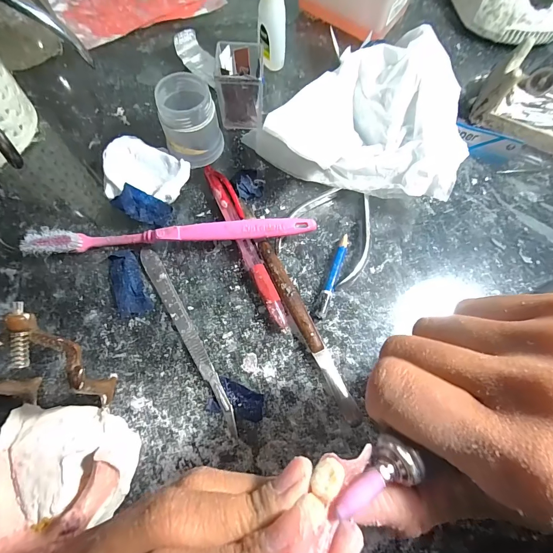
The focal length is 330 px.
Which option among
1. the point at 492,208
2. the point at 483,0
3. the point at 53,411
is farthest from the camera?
the point at 483,0

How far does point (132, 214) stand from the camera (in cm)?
23.0

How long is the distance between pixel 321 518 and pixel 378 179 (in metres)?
0.213

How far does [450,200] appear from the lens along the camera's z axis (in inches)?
10.31

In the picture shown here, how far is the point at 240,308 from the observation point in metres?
0.227

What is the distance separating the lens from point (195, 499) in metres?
0.094

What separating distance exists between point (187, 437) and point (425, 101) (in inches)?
10.80

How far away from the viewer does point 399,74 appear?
0.231 metres

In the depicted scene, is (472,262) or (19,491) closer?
(19,491)

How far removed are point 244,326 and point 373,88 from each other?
19.8 centimetres

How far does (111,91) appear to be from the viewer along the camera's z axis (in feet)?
0.942

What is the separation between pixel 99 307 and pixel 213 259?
83mm

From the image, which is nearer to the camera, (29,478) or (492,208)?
(29,478)

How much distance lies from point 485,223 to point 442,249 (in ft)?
0.148

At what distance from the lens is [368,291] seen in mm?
234

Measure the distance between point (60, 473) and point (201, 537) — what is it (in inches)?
5.28

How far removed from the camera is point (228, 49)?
24.2cm

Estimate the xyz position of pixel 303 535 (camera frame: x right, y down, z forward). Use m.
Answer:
(0.007, 0.064, 0.082)

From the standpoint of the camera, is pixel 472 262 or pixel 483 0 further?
pixel 483 0

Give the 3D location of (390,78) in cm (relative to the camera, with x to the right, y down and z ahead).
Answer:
(8.1, -14.1, 23.6)

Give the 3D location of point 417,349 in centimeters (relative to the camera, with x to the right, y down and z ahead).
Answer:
(4.9, 2.5, 11.6)

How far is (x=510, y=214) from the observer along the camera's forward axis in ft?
0.848

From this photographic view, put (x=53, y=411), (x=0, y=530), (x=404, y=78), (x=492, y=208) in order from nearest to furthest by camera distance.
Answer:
(x=0, y=530) → (x=53, y=411) → (x=404, y=78) → (x=492, y=208)
